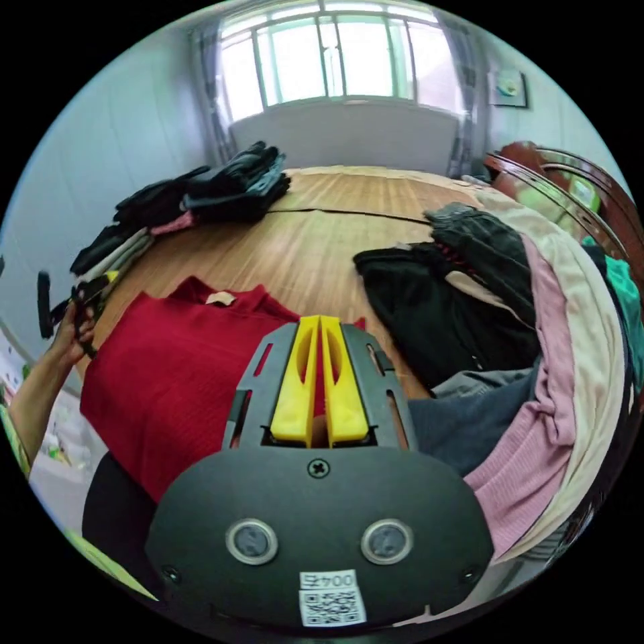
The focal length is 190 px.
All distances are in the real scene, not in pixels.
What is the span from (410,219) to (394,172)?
844 millimetres

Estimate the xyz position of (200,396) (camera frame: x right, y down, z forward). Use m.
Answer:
(-0.162, 0.090, 0.206)

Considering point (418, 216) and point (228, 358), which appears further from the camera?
point (418, 216)

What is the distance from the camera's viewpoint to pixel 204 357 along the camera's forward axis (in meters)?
0.246

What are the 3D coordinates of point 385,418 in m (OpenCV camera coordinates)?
(0.023, 0.034, 0.063)

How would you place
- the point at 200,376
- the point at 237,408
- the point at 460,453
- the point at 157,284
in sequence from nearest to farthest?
the point at 237,408
the point at 460,453
the point at 200,376
the point at 157,284

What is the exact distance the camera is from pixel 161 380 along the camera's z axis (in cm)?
21.5

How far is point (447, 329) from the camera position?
0.857ft

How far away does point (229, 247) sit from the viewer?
490 mm

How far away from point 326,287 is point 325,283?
12 millimetres

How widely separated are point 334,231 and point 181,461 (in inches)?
22.65

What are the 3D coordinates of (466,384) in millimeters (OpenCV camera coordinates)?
(193, 76, 201)

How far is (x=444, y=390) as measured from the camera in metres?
0.205

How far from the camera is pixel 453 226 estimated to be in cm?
30.5

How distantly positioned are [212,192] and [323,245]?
482mm

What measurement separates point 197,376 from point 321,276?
0.289 metres

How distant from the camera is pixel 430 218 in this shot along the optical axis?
0.477m

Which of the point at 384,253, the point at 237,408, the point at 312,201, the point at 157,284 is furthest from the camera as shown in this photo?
the point at 312,201

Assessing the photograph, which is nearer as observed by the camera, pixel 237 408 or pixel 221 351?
pixel 237 408

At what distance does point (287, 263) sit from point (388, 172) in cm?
114.2

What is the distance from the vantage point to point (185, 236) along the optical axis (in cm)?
61.3

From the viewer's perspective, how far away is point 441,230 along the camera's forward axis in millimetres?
328

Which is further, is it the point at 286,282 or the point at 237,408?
the point at 286,282
